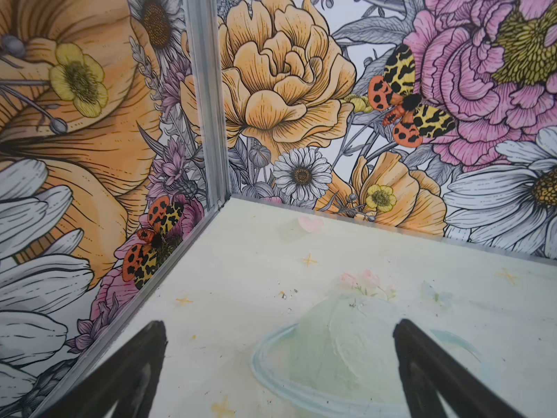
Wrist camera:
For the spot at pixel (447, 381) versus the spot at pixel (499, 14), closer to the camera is the spot at pixel (447, 381).
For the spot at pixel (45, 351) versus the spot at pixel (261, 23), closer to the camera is the spot at pixel (45, 351).
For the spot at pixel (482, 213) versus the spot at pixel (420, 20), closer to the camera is the spot at pixel (420, 20).
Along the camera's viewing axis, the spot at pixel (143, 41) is 12.2 in out.
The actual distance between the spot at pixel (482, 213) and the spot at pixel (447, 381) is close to 19.6 in.
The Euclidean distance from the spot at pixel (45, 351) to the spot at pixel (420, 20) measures 24.4 in.
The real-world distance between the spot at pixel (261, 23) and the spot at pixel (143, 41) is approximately 7.4 in.
